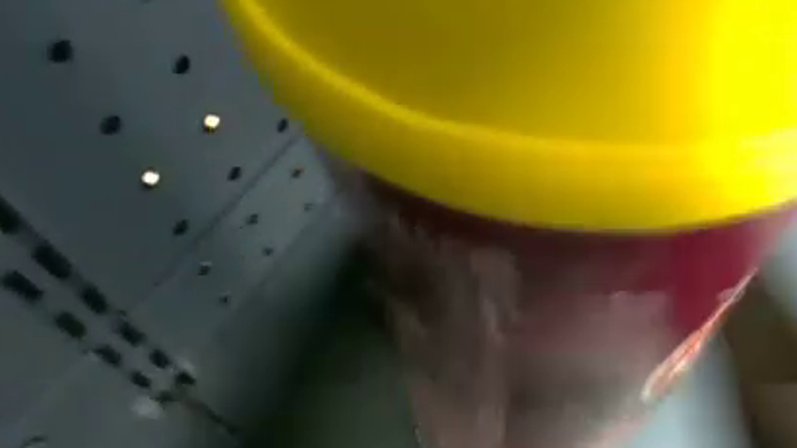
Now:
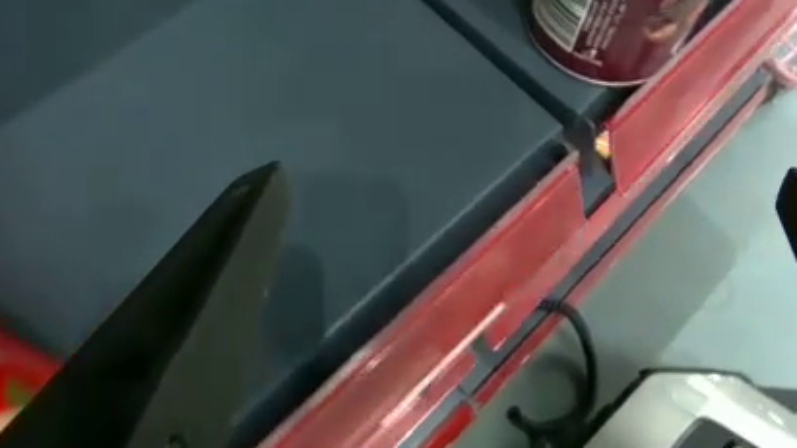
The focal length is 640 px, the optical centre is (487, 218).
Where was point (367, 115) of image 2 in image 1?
out of view
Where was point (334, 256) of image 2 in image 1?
out of view
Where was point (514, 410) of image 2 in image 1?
out of view
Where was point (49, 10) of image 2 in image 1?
out of view
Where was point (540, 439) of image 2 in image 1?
out of view
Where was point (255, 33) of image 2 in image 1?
out of view
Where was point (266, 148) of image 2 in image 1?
out of view
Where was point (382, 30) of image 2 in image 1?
out of view
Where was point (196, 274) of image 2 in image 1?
on the gripper
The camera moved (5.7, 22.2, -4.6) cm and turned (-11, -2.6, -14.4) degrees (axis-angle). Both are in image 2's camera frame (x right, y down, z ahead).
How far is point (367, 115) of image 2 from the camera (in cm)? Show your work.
In image 1: out of view, so can't triangulate
Depth by eye ≈ 23.2 cm
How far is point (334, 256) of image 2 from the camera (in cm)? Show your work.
In image 1: out of view, so can't triangulate
Depth by eye ≈ 21.1 cm
